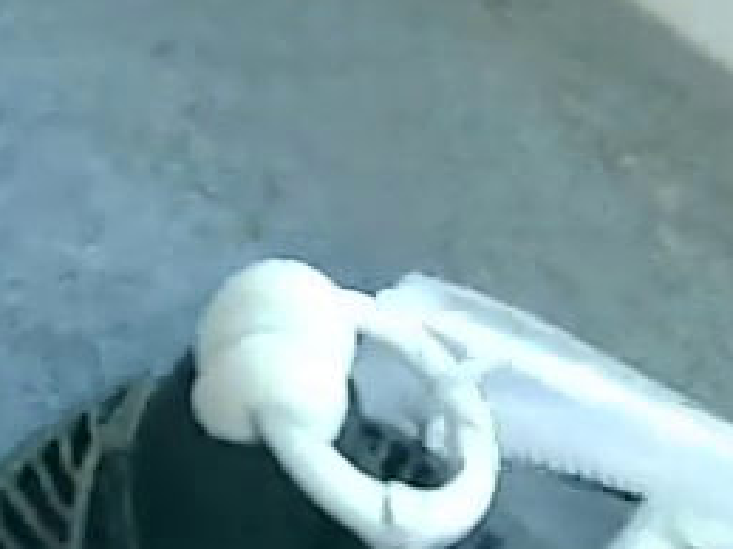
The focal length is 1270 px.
1. What's the range from the camera to pixel <21, 530>? Report lengths in centimeters.
10.2 cm
2. Judging from the image, how far is pixel <89, 24> from pixel <533, 63>? Report lengths in centimeters.
16.4 cm
3. Along the viewing direction, how far away is pixel <12, 12>? Report lengths in centimeters.
37.2 cm
4. In terms of depth, which comes first from the camera: pixel <270, 196> or pixel <151, 496>?
Pixel <151, 496>
5. Is pixel <533, 63> at a shallower depth than pixel <89, 24>? (yes/no)
No
6. how far away is pixel <275, 26> from the camera in this shot
Report lengths in centimeters.
41.6 cm
7. Let me check the distance from pixel <12, 12> to pixel <151, 496>. Report lengths in centimeters.
29.4 cm
8. In three-dimensional space, how far apart are pixel <270, 196> and pixel <21, 530>? Report lengths in centimeters.
26.0 cm
